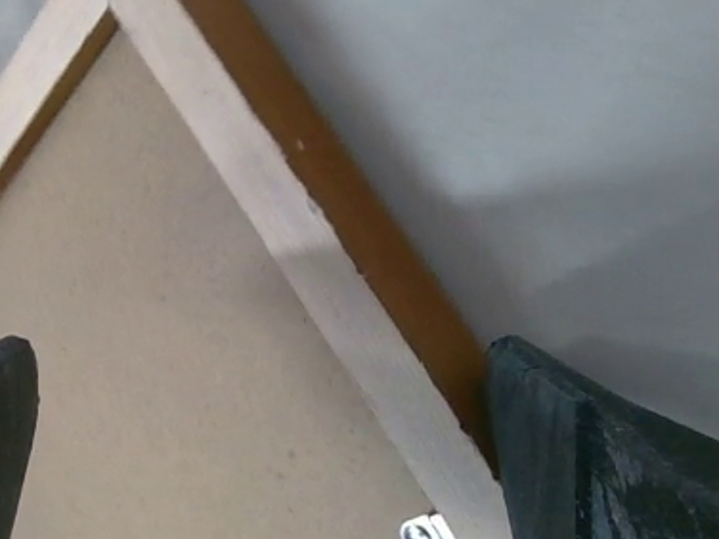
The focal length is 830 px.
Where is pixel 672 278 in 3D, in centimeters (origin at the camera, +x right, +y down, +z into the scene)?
(5.2, 0.1, 14.5)

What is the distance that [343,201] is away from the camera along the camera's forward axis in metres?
0.162

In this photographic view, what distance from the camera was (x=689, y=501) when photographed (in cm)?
8.2

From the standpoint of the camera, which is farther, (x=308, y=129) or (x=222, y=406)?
(x=222, y=406)

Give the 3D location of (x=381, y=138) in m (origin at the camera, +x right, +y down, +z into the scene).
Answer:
(0.004, -0.026, 0.167)

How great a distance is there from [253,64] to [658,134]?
7.7 cm

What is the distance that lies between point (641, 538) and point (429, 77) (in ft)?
0.314

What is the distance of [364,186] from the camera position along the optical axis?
16.9 centimetres

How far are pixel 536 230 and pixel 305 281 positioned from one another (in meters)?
0.044

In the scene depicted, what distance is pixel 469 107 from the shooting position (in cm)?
15.7

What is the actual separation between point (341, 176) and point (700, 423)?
0.256 ft

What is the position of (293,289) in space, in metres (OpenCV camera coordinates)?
(-0.015, 0.004, 0.179)

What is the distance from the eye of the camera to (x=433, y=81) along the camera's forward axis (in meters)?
0.159

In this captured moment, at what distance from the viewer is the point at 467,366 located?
0.522ft

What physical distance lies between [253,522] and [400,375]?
71 mm

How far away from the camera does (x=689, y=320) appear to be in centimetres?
14.5

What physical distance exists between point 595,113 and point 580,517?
0.229ft

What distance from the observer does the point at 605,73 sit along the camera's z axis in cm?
14.3

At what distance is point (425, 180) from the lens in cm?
16.4

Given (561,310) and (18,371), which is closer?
(18,371)

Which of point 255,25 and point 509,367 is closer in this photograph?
point 509,367

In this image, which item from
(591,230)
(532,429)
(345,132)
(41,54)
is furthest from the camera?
(41,54)

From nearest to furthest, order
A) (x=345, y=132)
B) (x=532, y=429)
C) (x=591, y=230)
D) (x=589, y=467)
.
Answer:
1. (x=589, y=467)
2. (x=532, y=429)
3. (x=591, y=230)
4. (x=345, y=132)
